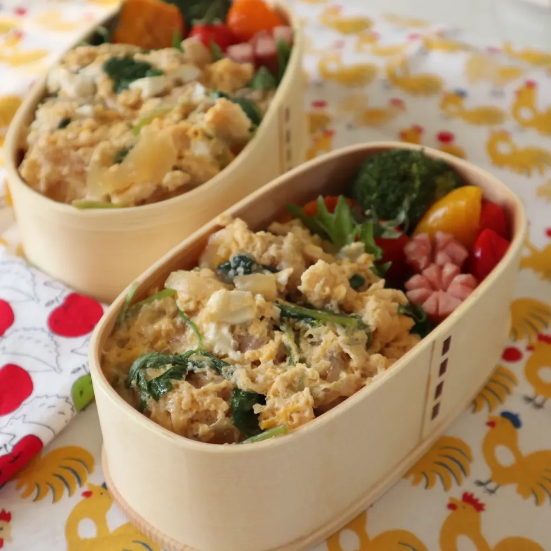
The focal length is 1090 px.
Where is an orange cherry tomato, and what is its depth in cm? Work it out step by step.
Pixel: (454, 216)
Opposite edges: (414, 234), (481, 201)
Span in pixels = sqrt((481 - 414)**2 + (234 - 201)**2) = 75 px
Real span ~ 3.0 cm
Depth = focal length * real span / span in pixels = 1090 * 3.0 / 75 = 43.6 cm
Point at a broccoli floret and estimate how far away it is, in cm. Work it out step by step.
Pixel: (402, 183)
Opposite edges: (348, 188), (459, 178)
Span in pixels = sqrt((459 - 348)**2 + (188 - 178)**2) = 111 px
Real span ~ 4.5 cm
Depth = focal length * real span / span in pixels = 1090 * 4.5 / 111 = 44.2 cm
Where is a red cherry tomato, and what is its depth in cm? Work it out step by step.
Pixel: (394, 257)
Opposite edges: (396, 228), (396, 286)
Span in pixels = 286 - 228 = 58 px
Real span ~ 2.3 cm
Depth = focal length * real span / span in pixels = 1090 * 2.3 / 58 = 43.2 cm
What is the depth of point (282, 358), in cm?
37.6
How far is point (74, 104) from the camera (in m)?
0.475
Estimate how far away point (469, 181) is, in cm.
44.7
